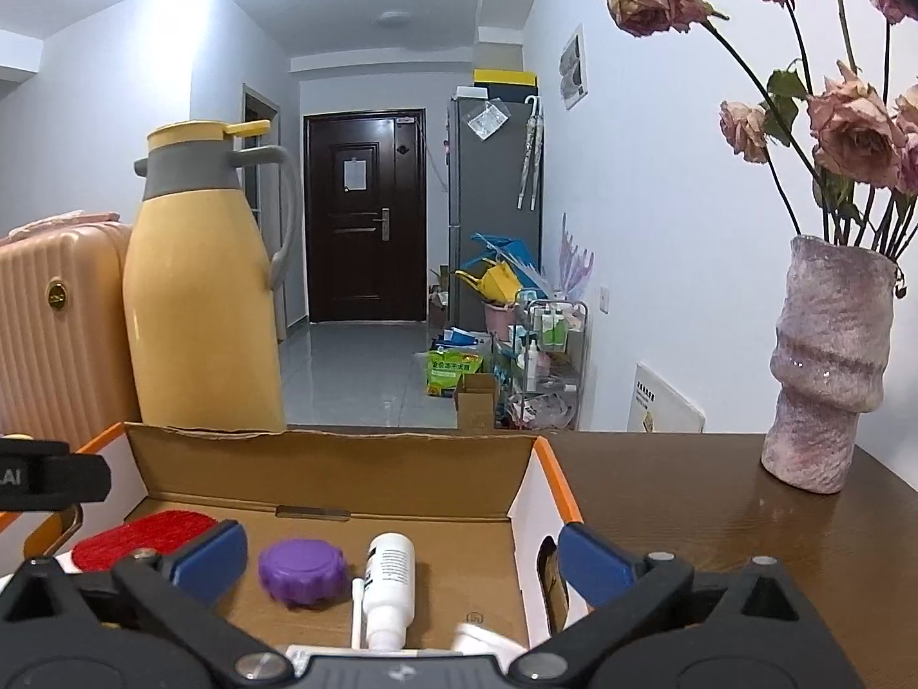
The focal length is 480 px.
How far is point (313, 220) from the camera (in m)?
4.380
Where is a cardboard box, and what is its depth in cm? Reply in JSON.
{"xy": [475, 396], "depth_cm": 205.3}
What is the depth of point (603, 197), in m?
1.565
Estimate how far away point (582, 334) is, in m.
1.834
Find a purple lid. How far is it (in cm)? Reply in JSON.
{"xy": [300, 571], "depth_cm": 27.0}
